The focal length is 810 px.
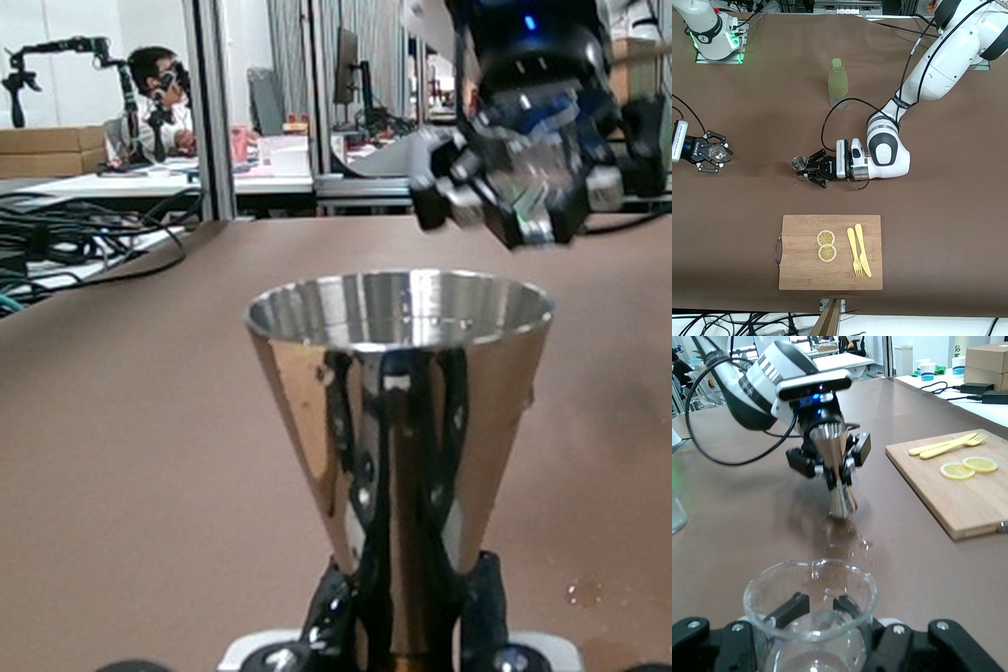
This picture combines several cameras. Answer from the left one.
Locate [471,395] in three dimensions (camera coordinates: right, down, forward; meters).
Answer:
(0.020, 0.008, 0.115)

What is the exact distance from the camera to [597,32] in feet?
1.25

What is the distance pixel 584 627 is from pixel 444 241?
0.78 m

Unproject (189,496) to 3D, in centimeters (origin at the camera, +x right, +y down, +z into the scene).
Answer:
(-6.8, 7.7, 40.9)

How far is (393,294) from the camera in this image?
0.519ft

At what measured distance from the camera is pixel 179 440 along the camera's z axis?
1.562 ft

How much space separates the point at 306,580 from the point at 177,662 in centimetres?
5.8

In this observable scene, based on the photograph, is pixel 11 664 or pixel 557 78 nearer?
pixel 11 664

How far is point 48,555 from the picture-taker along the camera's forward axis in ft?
1.21

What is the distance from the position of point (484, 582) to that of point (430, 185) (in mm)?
317

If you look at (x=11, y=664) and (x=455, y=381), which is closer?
(x=455, y=381)

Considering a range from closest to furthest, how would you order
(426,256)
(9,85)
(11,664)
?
1. (11,664)
2. (426,256)
3. (9,85)

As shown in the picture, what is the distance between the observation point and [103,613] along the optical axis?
0.32 metres

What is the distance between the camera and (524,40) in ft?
1.23

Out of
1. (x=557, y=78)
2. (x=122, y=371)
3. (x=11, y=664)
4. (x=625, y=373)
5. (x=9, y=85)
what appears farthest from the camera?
(x=9, y=85)

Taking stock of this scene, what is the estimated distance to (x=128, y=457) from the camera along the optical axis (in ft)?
1.51

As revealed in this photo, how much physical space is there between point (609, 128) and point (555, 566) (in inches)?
8.27

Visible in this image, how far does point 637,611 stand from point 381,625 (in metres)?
0.19

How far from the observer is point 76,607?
0.33m

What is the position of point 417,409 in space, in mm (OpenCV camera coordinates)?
(12, 10, 114)

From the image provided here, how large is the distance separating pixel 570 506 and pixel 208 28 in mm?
1011

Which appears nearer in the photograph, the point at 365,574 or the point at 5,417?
the point at 365,574

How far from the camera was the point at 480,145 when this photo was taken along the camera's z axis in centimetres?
40.2
